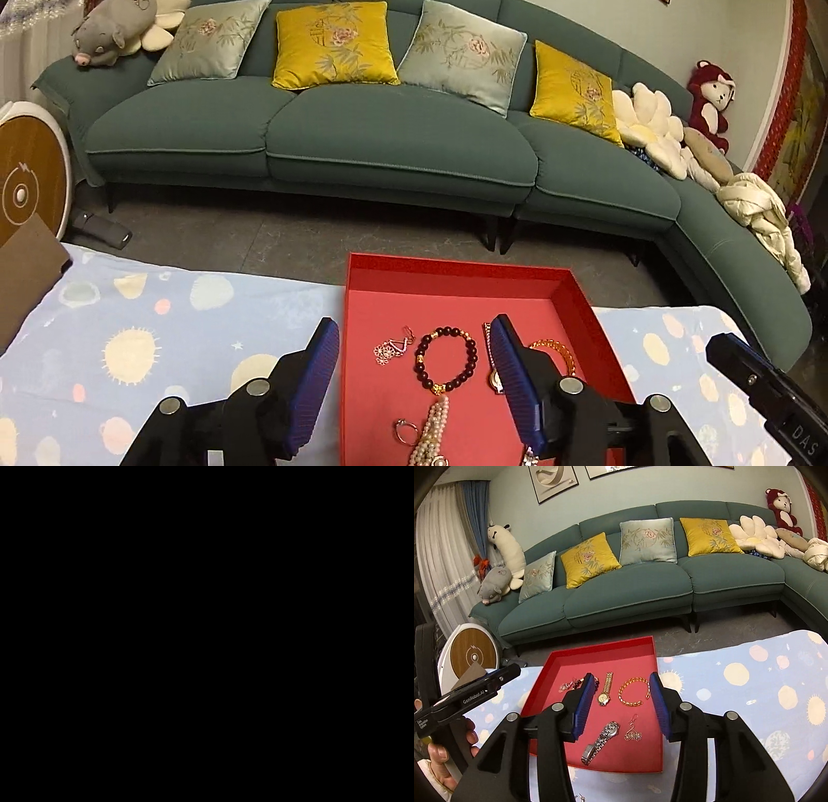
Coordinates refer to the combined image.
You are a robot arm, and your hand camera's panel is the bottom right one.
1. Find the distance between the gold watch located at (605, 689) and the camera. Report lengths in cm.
28.6
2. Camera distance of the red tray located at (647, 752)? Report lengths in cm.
17.5
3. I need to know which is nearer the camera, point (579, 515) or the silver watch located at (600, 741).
silver watch located at (600, 741)
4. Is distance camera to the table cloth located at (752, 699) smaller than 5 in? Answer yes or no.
No
